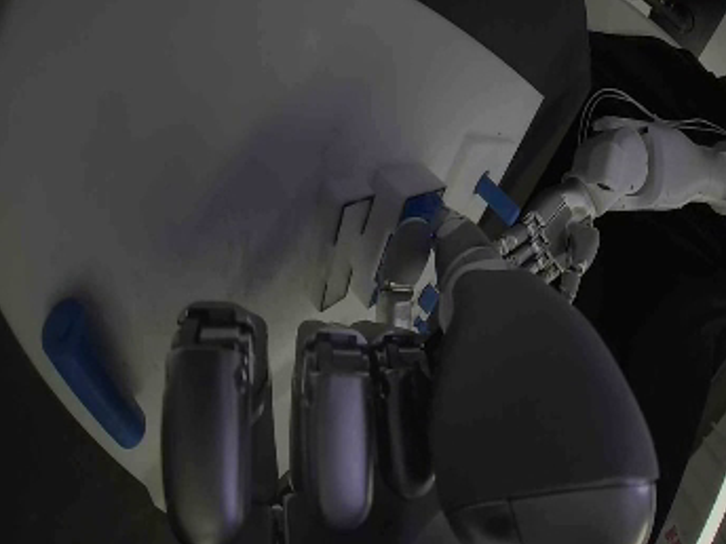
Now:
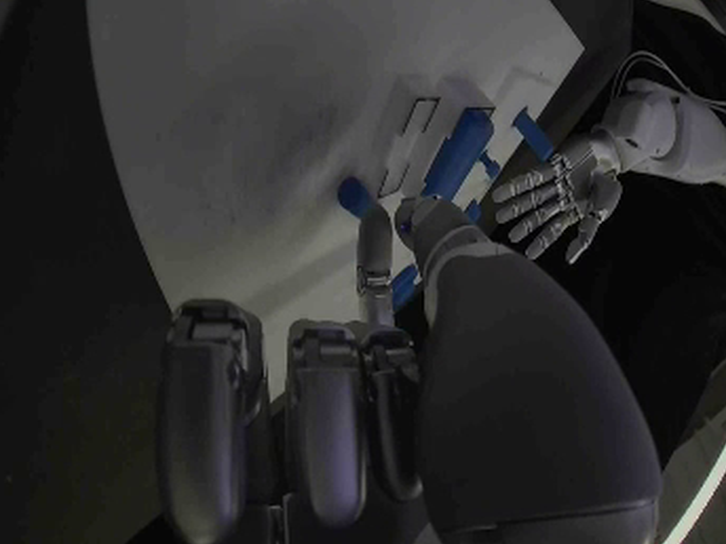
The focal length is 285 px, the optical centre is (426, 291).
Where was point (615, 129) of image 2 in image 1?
[585, 175]
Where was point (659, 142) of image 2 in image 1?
[632, 178]
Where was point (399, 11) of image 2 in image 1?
[309, 107]
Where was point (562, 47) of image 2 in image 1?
[519, 101]
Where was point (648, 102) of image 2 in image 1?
[616, 140]
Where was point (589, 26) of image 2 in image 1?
[546, 73]
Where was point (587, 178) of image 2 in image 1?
[563, 231]
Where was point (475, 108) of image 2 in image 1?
[420, 195]
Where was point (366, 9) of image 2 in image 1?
[263, 115]
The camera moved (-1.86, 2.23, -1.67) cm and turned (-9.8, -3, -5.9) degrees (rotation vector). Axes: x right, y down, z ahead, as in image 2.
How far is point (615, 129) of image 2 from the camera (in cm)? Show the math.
Same point in image 1: (585, 175)
Lens distortion: too large to triangulate
Estimated depth ≈ 31.3 cm
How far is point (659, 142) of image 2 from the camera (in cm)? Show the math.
Same point in image 1: (632, 178)
Lens distortion: too large to triangulate
Estimated depth ≈ 29.3 cm
